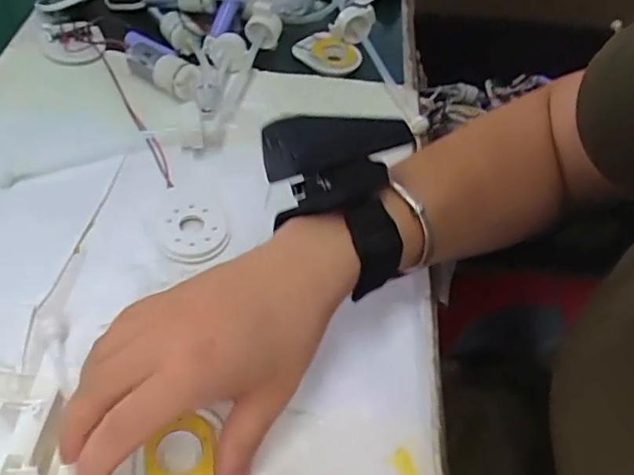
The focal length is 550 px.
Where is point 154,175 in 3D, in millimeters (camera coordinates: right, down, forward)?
(-113, -43, 384)

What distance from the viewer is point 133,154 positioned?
1.301 feet

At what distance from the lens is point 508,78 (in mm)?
818

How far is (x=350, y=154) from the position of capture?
10.05 inches

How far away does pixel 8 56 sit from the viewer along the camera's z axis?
1.422ft

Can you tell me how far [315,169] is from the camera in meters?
0.25

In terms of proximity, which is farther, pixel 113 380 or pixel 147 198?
pixel 147 198

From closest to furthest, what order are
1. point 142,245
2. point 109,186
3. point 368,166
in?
point 368,166, point 142,245, point 109,186

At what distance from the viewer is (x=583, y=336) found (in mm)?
238

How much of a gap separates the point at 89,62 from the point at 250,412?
0.34 meters

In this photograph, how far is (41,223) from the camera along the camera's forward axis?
35.1 centimetres

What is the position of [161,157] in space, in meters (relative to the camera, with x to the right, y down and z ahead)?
(-0.111, -0.057, 0.394)

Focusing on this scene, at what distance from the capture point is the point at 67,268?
1.080 ft

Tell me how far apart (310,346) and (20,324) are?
0.17m

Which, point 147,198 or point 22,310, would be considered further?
point 147,198

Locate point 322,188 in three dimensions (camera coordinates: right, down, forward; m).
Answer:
(0.003, -0.022, 0.253)

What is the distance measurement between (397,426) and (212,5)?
364 mm

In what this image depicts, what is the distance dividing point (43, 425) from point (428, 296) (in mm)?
220

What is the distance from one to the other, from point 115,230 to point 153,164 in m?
0.07

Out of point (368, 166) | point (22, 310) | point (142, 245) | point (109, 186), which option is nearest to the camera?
point (368, 166)

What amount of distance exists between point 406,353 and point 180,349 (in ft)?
0.46

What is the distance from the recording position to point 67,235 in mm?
346
